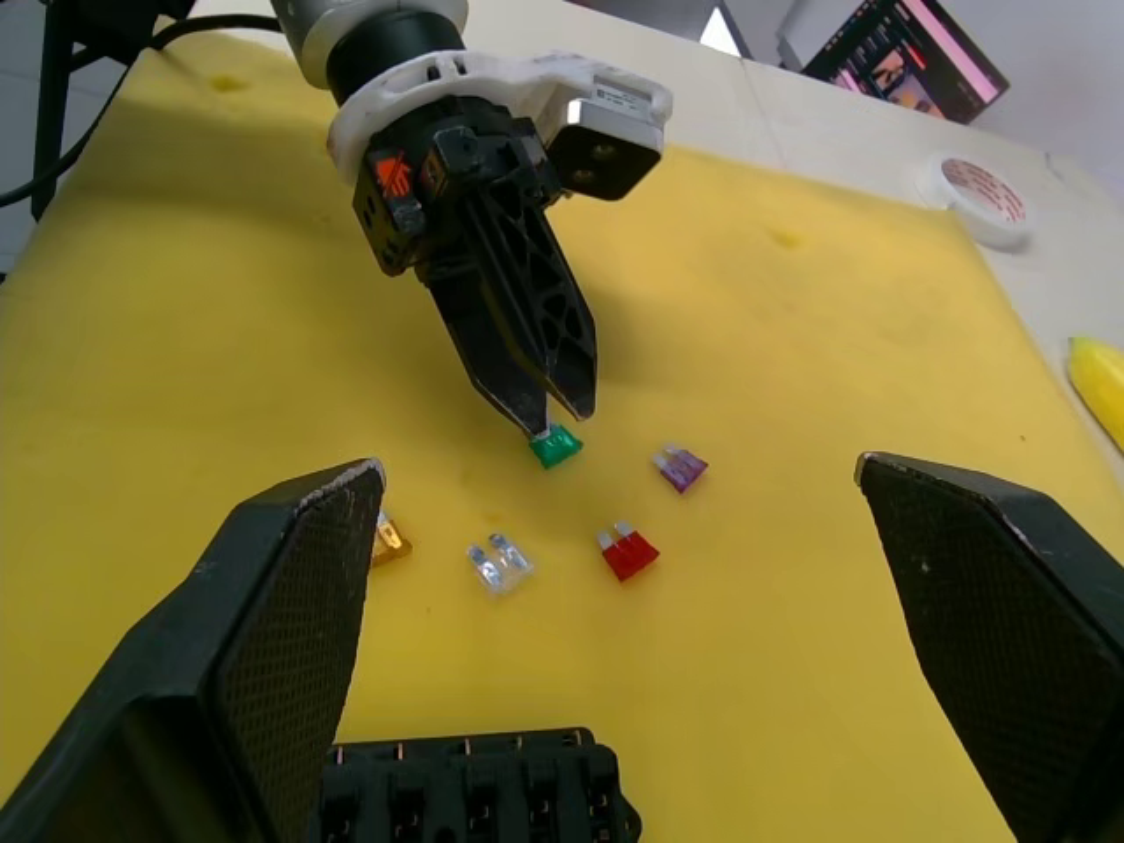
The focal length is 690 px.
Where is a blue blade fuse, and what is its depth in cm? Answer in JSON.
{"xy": [677, 464], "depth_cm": 27.6}
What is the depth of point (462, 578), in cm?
22.6
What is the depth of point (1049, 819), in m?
0.07
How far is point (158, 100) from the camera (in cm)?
31.3
